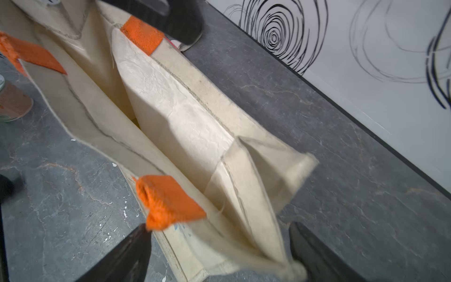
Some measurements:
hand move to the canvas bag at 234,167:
0.3 inches to the right, 0.7 inches up and 1.3 inches forward.
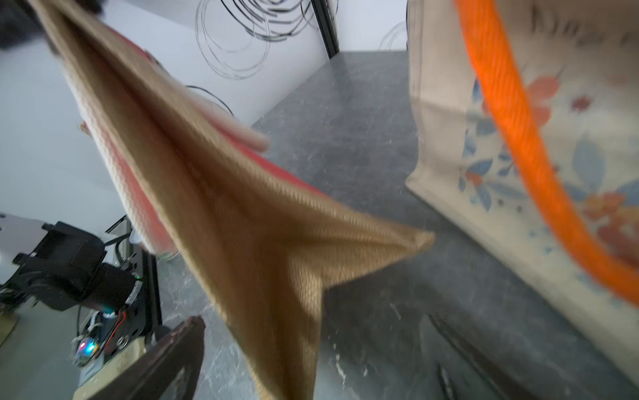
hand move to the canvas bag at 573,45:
5.3 inches to the right, 4.0 inches up and 3.0 inches forward.
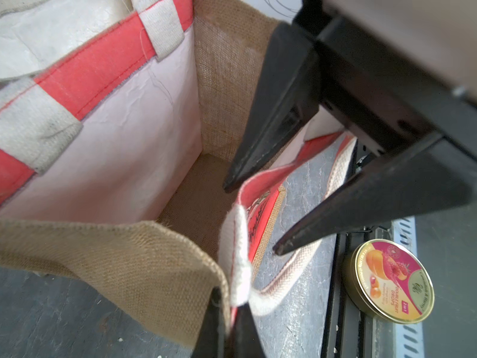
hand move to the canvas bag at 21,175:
4.2 inches to the left, 1.7 inches up and 1.2 inches forward.
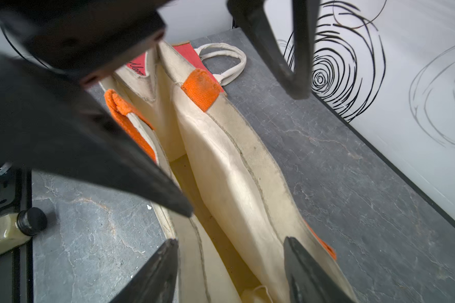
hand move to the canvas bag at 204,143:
1.2 inches to the left, 0.4 inches up and 3.9 inches forward.
